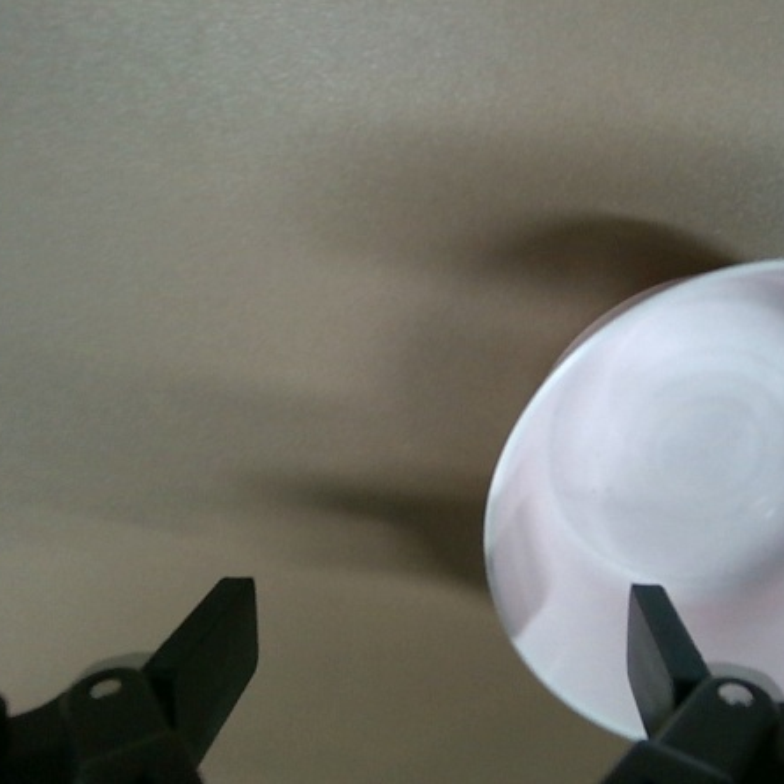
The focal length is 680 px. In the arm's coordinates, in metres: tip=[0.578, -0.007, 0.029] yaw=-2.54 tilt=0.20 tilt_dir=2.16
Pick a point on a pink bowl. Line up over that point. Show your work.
Pink bowl: pixel (763, 486)
Where the gripper would land: (449, 552)
Error right in the picture ≈ 0.087 m
Error up in the picture ≈ 0.022 m
Picture right, in the arm's axes = (cos(yaw), sin(yaw)) = (cos(-2.54), sin(-2.54)) = (-0.824, -0.566)
Picture up, in the arm's axes = (-sin(yaw), cos(yaw)) = (0.566, -0.824)
Move = error right × picture right + error up × picture up = 0.087 × (-0.824, -0.566) + 0.022 × (0.566, -0.824) = (-0.059, -0.067) m
Goal = tip + move = (0.578, -0.007) + (-0.059, -0.067) = (0.519, -0.074) m
Length of the move = √((-0.059)² + (-0.067)²) = 0.089 m
Already lined up (within 0.02 m)? 0.089 ≥ 0.02, so no
